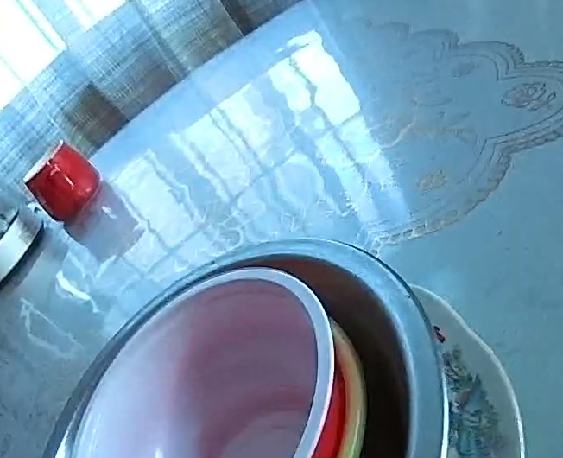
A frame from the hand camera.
The Euclidean distance from the patterned white plate at 480,413 to the spot at pixel 186,60 measures 110 cm.
The patterned white plate at 480,413 and the spot at pixel 292,368 differ in depth, and the closer of them is the patterned white plate at 480,413.
The depth at the spot at pixel 68,218 is 70 cm.
Along the camera's viewing axis, the spot at pixel 93,239 is 58 cm out.
